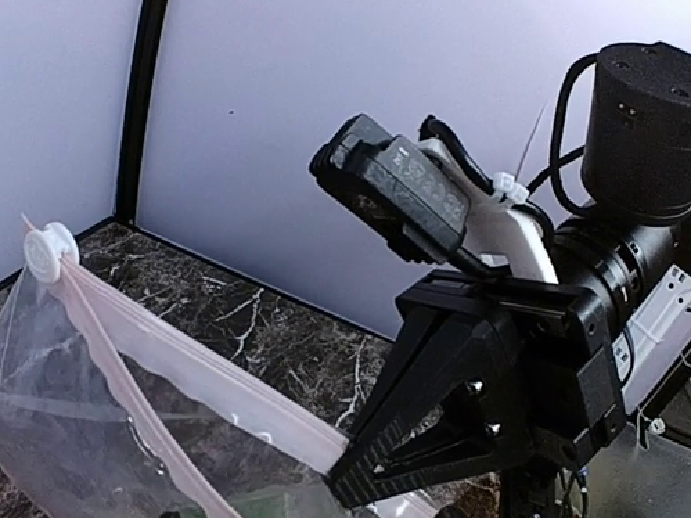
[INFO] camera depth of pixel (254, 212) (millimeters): 762
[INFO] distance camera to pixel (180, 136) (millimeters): 746
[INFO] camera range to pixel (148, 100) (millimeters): 730
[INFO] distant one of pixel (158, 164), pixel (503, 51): pixel (158, 164)
